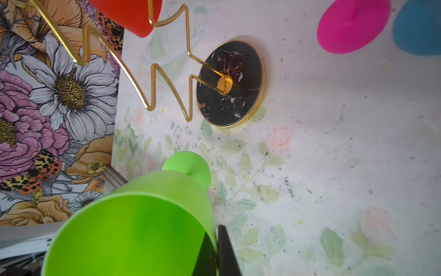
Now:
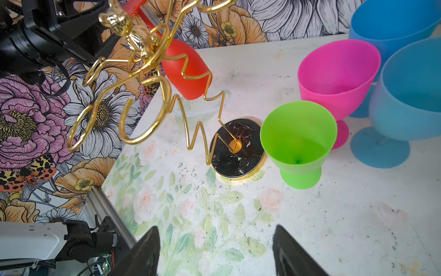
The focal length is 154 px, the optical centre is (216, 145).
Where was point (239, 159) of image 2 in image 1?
[232, 100]
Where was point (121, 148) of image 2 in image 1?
[114, 122]
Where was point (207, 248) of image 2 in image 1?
[218, 202]
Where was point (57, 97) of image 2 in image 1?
[14, 87]
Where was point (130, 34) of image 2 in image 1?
moved
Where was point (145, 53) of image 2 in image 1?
out of view
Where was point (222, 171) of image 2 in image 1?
[216, 121]
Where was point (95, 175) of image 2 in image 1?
[101, 156]
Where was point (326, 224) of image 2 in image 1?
[352, 154]
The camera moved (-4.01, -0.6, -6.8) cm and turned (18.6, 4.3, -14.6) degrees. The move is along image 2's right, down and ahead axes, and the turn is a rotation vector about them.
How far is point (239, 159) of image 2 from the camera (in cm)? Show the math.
Match in image 1: (232, 100)
Lens distortion: small
With the camera's turn undone = (232, 100) rotated by (-18.6, -4.3, 14.6) degrees = (224, 155)
Disparity in x = 224 - 239 = -15 px
Pixels from centre = 224 - 216 = 8 px
Depth = (focal length · move right - pixels from centre · move ahead) / disparity = (154 · (-4.01) - 8 · (-6.8)) / (-15) = (-617.54 - (-54.4)) / (-15) = -563.14 / (-15) = 37.5 cm
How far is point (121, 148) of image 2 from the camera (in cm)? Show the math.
Match in image 1: (114, 122)
Lens distortion: small
With the camera's turn undone = (114, 122) rotated by (-18.6, -4.3, 14.6) degrees = (102, 145)
Disparity in x = 102 - 121 = -19 px
Pixels from centre = 102 - 216 = -114 px
Depth = (focal length · move right - pixels from centre · move ahead) / disparity = (154 · (-4.01) - (-114) · (-6.8)) / (-19) = (-617.54 - 775.2) / (-19) = -1392.74 / (-19) = 73.3 cm
